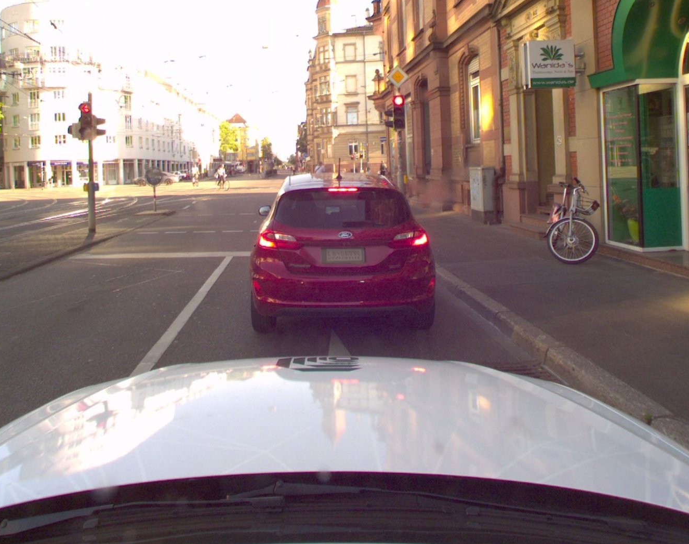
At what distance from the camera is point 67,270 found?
7.58m

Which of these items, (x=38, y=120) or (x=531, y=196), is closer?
(x=531, y=196)

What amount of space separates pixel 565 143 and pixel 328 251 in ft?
19.7

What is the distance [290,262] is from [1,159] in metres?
79.5

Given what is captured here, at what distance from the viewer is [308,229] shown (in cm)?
429

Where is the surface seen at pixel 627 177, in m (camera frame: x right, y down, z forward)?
(4.10, -1.40, 7.53)

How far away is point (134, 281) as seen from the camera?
6.79 metres

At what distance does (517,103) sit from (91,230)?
32.7 ft

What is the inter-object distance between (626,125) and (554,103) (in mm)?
1470

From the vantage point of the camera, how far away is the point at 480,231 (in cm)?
1040

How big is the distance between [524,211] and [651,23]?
4.60 meters

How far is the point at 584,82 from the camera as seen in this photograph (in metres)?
7.52

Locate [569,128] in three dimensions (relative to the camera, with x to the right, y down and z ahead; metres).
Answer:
(3.73, -2.39, 8.41)

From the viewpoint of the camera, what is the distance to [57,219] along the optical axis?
15.4 metres

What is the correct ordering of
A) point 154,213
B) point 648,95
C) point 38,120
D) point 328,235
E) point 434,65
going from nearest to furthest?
point 328,235 → point 648,95 → point 434,65 → point 154,213 → point 38,120

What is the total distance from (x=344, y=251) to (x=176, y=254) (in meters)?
5.51

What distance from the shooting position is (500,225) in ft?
36.3

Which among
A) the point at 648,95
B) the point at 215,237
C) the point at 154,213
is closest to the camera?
the point at 648,95

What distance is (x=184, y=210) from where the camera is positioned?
17.9m

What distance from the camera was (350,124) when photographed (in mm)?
60599

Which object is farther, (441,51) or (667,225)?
(441,51)

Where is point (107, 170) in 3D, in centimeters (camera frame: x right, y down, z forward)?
(-3241, -1349, 6501)

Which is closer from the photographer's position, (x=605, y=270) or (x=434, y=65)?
(x=605, y=270)
